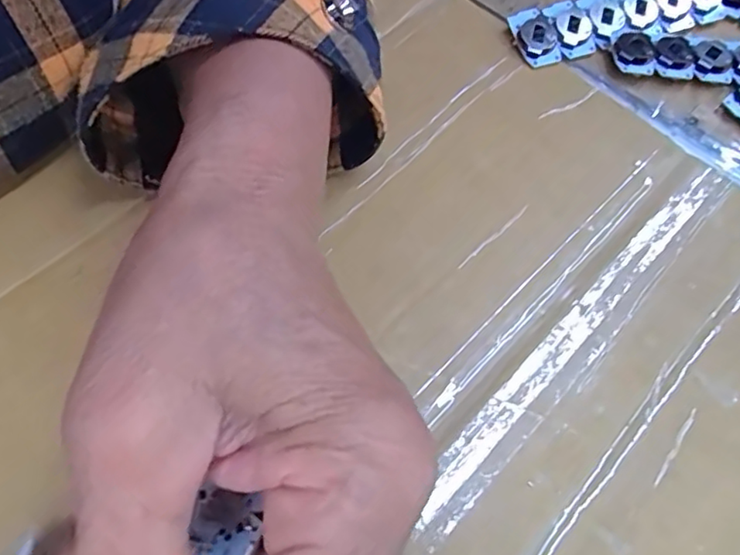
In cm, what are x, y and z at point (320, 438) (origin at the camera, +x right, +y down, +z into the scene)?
(-0.9, 3.0, 11.5)

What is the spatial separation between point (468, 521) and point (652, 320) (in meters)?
0.10

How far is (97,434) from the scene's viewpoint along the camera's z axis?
11.2 centimetres

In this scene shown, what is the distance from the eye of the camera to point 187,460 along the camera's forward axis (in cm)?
11.9

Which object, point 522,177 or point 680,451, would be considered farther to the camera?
point 522,177

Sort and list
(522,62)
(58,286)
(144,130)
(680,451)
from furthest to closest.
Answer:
1. (522,62)
2. (144,130)
3. (58,286)
4. (680,451)

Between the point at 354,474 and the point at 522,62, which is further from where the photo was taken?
the point at 522,62

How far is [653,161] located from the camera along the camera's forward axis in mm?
257

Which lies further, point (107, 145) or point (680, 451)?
point (107, 145)

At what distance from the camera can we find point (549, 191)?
0.823 ft

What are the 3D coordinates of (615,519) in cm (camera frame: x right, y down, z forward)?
(7.6, 7.5, 19.0)

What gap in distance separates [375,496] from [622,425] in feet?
0.40

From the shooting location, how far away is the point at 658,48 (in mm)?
274

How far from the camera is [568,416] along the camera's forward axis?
0.671ft

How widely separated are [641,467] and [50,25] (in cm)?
24.1

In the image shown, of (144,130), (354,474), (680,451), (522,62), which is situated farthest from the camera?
(522,62)

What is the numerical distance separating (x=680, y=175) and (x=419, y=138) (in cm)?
11.0

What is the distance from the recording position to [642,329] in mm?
220

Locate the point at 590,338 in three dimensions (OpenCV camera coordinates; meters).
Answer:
(0.078, 0.022, 0.217)

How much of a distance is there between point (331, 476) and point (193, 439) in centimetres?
2.8

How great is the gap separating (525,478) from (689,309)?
0.09 m

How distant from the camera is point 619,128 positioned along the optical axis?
26.2cm

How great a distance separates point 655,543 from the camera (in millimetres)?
188
